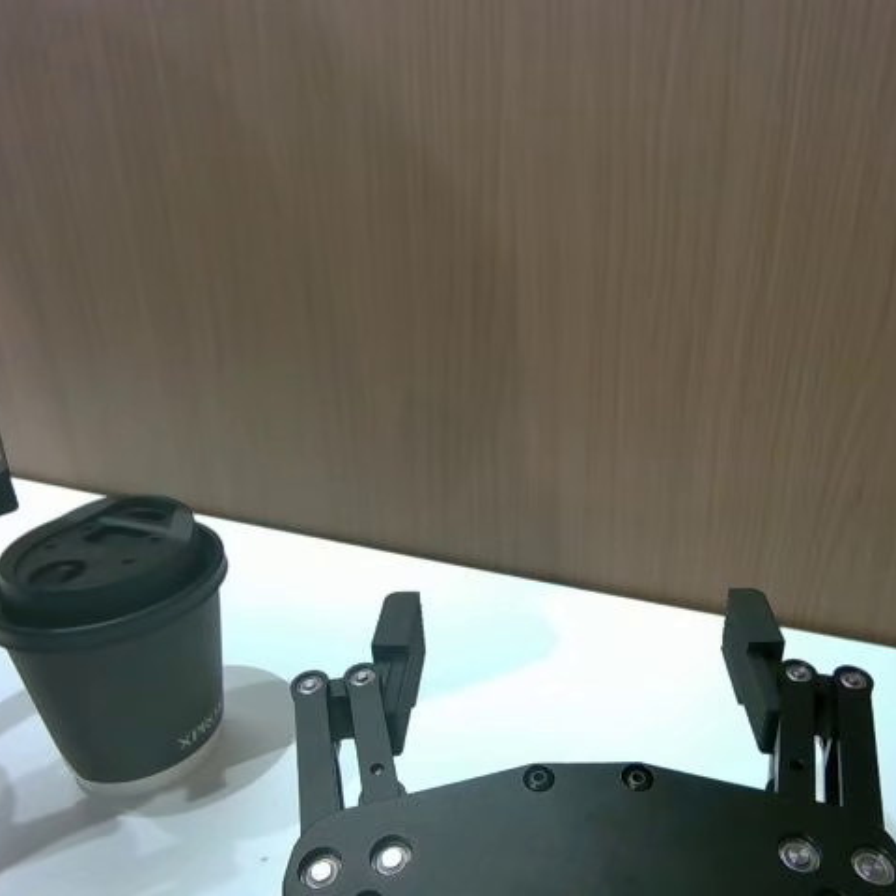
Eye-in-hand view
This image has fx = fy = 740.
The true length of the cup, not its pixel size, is 11.7 centimetres.
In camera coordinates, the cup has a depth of 26.6 centimetres.
